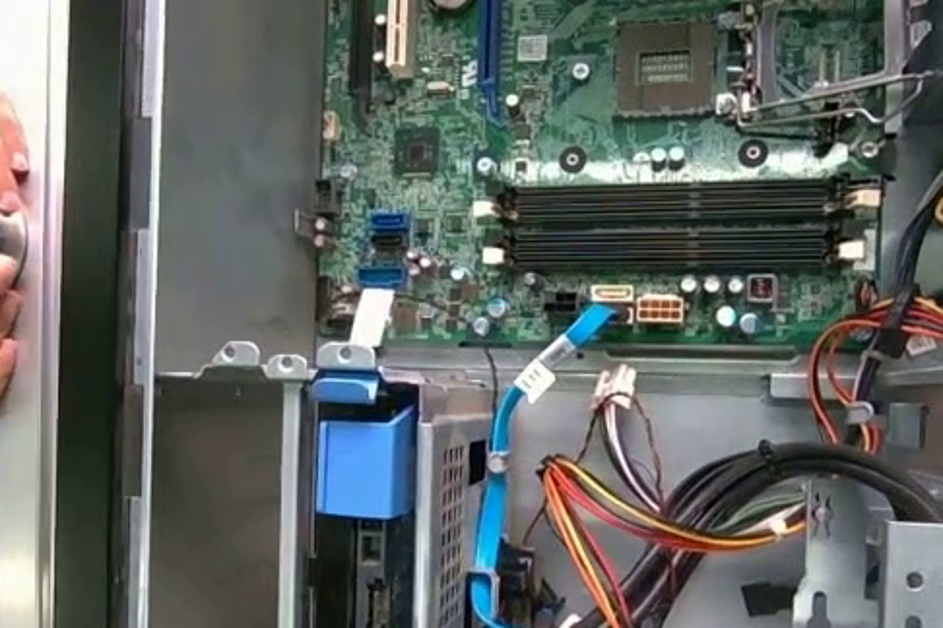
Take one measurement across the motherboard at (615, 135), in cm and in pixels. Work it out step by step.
Real span ≈ 24.2 cm
Opposite edges: (323, 135), (885, 135)
Apparent span = 885 − 323 = 562 px
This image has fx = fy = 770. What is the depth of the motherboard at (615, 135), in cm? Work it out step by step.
Distance from the camera = focal length × real span / apparent span = 770 × 24.2 / 562 = 33.2 cm
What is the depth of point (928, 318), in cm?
26.6
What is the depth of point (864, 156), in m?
0.305
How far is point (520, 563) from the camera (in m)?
0.321
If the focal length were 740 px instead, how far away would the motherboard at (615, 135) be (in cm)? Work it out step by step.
Distance from the camera = focal length × real span / apparent span = 740 × 24.2 / 562 = 31.9 cm
